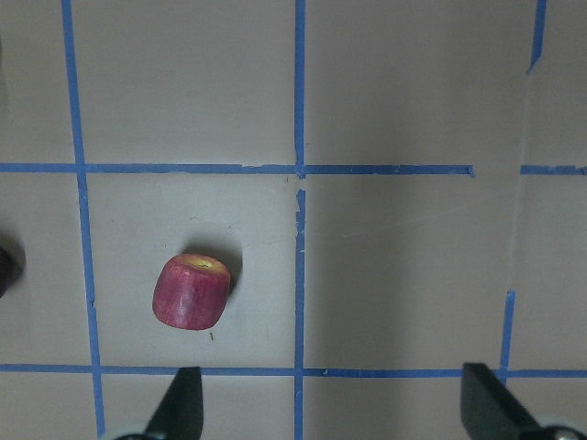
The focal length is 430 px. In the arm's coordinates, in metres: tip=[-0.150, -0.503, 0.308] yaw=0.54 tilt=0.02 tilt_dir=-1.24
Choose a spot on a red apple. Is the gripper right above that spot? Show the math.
Red apple: at (190, 297)
Going straight down, the gripper lands at: (310, 235)
Gap right in the image ≈ -0.119 m
Gap up in the image ≈ -0.049 m
Image right, in the arm's axes = (cos(yaw), sin(yaw)) = (cos(0.54), sin(0.54)) = (0.858, 0.514)
Image up, in the arm's axes = (-sin(yaw), cos(yaw)) = (-0.514, 0.858)
Move = gap right × image right + gap up × image up = -0.119 × (0.858, 0.514) + (-0.049) × (-0.514, 0.858) = (-0.077, -0.103) m
Target = tip + move = (-0.150, -0.503) + (-0.077, -0.103) = (-0.227, -0.606) m
Distance to move = √((-0.077)² + (-0.103)²) = 0.129 m
Lined up (within 0.02 m)? 0.129 ≥ 0.02, so no
